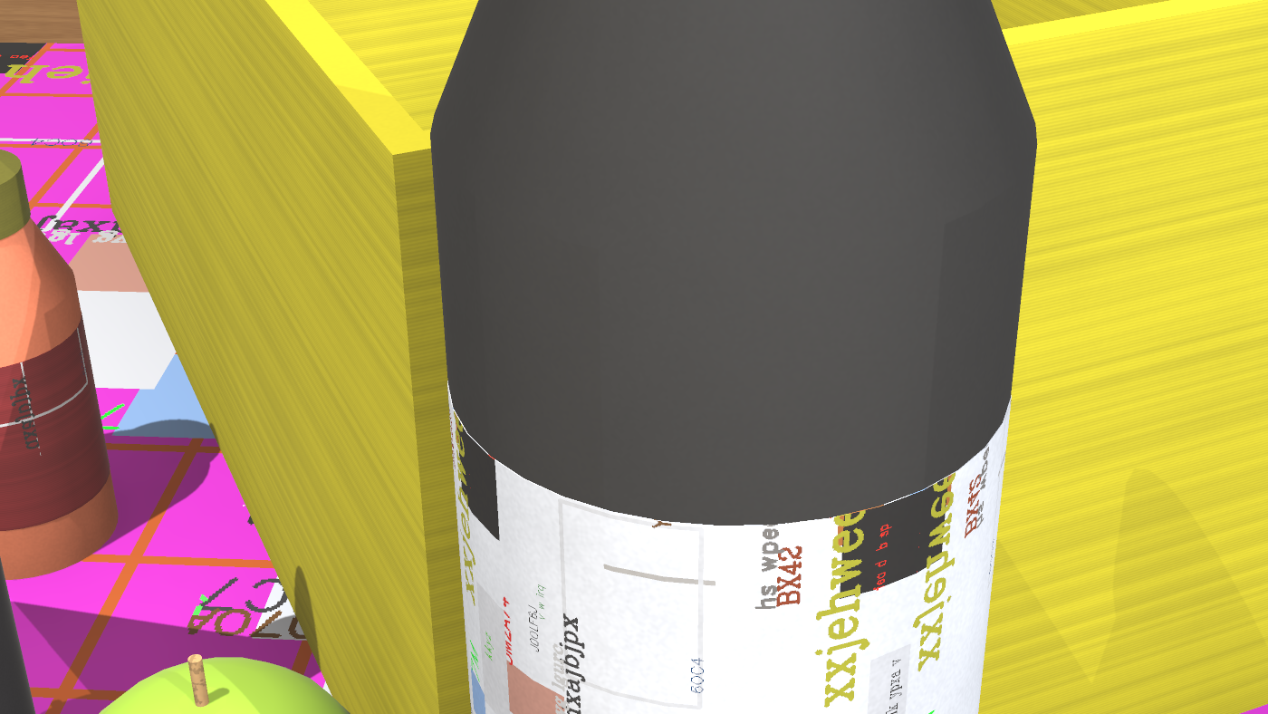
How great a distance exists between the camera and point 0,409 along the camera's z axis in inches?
17.17

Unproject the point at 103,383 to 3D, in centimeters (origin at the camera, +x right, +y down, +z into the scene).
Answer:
(-15.8, 0.8, 54.4)

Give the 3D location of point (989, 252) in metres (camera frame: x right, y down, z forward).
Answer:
(0.042, -0.012, 0.213)

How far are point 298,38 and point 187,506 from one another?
0.213 meters

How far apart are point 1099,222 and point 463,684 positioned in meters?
0.138

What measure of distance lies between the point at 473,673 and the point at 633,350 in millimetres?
75

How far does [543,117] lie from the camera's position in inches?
8.05

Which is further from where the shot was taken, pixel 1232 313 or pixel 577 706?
pixel 1232 313

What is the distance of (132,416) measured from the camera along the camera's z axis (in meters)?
0.528

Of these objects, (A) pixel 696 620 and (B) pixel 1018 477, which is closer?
(A) pixel 696 620

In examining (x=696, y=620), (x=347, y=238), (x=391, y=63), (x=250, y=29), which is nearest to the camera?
(x=696, y=620)

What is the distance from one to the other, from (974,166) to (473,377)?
6.7 centimetres

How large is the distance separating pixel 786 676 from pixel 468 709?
0.338 ft

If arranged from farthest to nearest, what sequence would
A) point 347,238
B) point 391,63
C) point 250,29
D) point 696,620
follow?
point 391,63 → point 250,29 → point 347,238 → point 696,620

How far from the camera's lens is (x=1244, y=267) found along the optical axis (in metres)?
0.345

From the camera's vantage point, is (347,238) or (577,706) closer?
(577,706)

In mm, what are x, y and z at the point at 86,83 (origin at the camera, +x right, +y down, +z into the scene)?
(-227, -113, 759)

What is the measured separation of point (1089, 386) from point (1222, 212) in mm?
40

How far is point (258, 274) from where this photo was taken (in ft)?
1.282

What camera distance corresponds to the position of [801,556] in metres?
0.219

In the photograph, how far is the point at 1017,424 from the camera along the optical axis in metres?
0.340

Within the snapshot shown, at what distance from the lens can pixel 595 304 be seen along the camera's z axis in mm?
206

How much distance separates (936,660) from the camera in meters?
0.239
